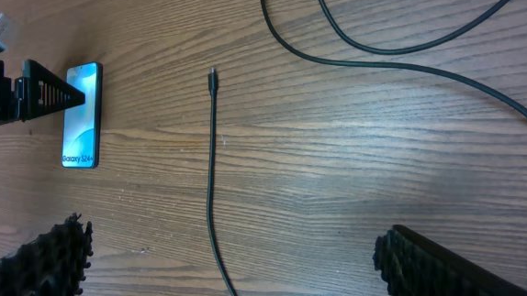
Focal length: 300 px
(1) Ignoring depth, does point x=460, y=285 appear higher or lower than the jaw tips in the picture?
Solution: Lower
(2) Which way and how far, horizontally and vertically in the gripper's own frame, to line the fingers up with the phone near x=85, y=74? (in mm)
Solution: Left: 238 mm, then down: 39 mm
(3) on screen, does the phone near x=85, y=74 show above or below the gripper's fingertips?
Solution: Above
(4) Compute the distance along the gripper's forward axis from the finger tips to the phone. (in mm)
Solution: 369 mm
